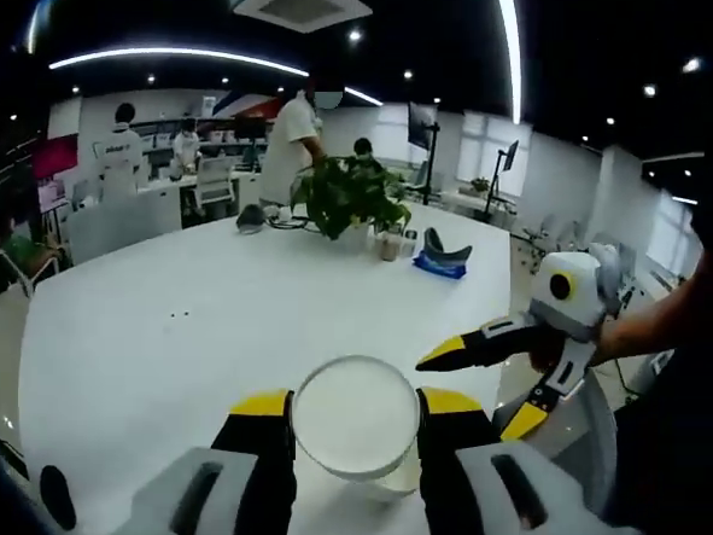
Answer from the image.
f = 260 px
**At what distance from the camera does the surface at (387, 432) appear in cm?**
The scene depth at the surface at (387, 432) is 8.1 cm.

**Looking at this photo, what's the depth of the surface at (243, 257) in cm?**
The z-distance from the camera to the surface at (243, 257) is 74.1 cm.

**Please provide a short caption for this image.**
Gripper holding a white object over a table

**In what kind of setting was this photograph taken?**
It was taken in an indoor office or laboratory workspace with a dark ceiling and bright strip lights.

**Need depth of the surface at (215, 280) from the camera. [cm]**
The scene depth at the surface at (215, 280) is 59.8 cm.

**Camera distance of the cup at (355, 414) in cm?**
The distance between the lens and the cup at (355, 414) is 8.9 cm.

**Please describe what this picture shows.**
A gripper with yellow-tipped fingers holds a round white object above a large white table, with a second gripper to the right and a leafy plant and several people in the background.

